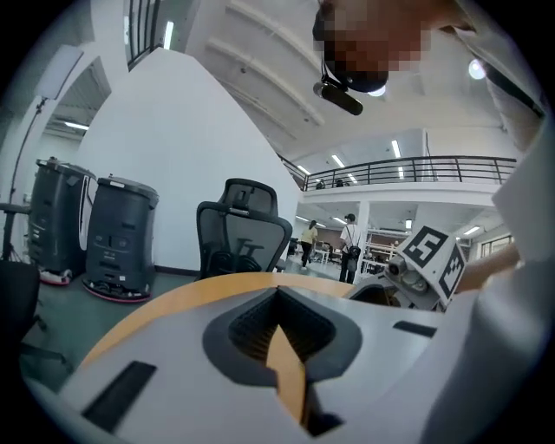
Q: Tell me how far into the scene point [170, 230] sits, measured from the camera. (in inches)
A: 52.8in.
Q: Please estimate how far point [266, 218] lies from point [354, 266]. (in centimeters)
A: 310.3cm.
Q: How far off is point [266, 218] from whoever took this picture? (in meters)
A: 0.626m.
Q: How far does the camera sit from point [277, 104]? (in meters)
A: 3.937m.
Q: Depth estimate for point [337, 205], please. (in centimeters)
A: 427.8cm.
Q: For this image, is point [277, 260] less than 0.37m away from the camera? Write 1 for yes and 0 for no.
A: 0
